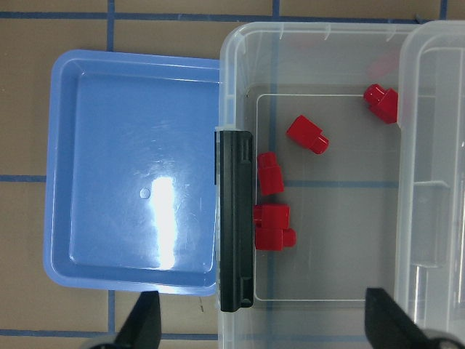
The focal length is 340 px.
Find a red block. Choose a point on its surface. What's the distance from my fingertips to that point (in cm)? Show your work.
Where the fingertips would meet: at (260, 296), depth ~ 16.0 cm
Red block: at (304, 132), depth ~ 46.3 cm
Forward = object depth - fingertip depth = 46.3 - 16.0 = 30.3 cm
Right of the fingertips ~ 8.3 cm
Down from the fingertips ~ -11.7 cm
Straight-line distance = sqrt(forward**2 + right**2 + down**2) = sqrt(30.3**2 + 8.3**2 + (-11.7)**2) = 33.5 cm
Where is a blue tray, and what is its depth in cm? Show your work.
Position in the image: (129, 196)
Opposite edges: (128, 289), (138, 54)
Size in the image = sqrt((138 - 128)**2 + (289 - 54)**2) = 235 px
Real size ~ 33.0 cm
Distance = focal length * real size / size in the image = 340 * 33.0 / 235 = 47.7 cm
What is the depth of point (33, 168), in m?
0.50
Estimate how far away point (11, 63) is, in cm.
49.1
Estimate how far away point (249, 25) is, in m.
0.32
